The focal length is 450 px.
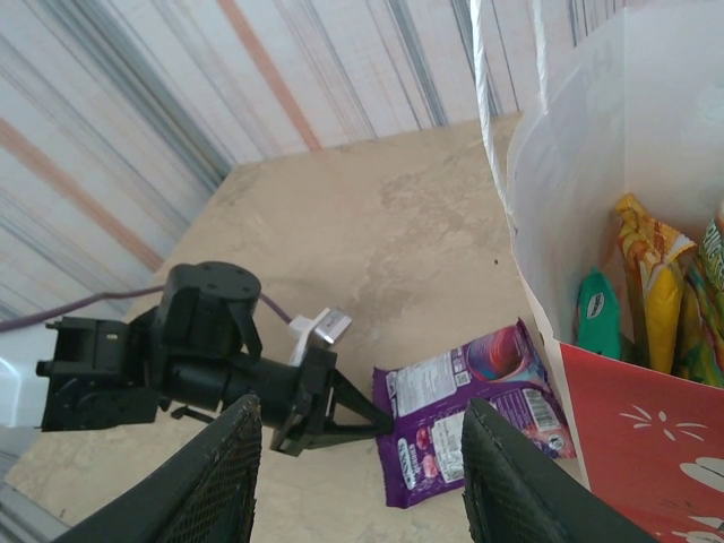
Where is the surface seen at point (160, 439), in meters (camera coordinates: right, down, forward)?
(-0.254, 0.218, 0.564)

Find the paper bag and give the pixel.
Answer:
(587, 147)

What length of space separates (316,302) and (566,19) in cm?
47.4

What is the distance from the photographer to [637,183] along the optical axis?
0.996 feet

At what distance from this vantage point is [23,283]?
0.740 metres

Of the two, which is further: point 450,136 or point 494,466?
point 450,136

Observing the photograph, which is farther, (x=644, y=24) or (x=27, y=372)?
(x=27, y=372)

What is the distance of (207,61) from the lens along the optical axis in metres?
0.806

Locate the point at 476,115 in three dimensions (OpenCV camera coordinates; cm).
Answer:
(18.4, -24.0, 69.6)

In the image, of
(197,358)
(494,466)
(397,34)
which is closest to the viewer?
(494,466)

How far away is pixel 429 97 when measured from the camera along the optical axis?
0.702 m

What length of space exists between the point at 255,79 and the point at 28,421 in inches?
26.37

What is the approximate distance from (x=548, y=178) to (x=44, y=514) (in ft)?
2.357

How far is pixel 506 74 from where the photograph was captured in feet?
2.054

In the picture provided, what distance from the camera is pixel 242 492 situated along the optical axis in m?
0.087

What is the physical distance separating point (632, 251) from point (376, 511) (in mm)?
295

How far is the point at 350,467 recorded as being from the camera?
0.423 meters

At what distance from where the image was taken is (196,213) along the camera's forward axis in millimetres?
1011
